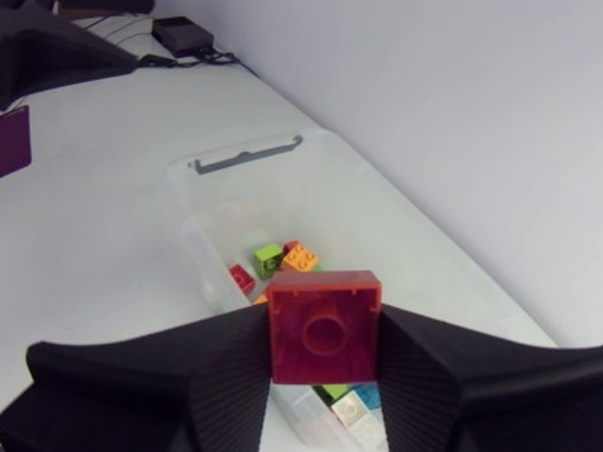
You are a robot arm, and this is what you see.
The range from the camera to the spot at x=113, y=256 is 396 millimeters.
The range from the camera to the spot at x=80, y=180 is 463 millimeters.
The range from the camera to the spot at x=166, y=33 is 817 millimeters.
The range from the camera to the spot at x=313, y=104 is 713 millimeters.
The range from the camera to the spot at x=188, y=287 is 394 millimeters.
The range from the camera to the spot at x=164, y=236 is 435 millimeters.
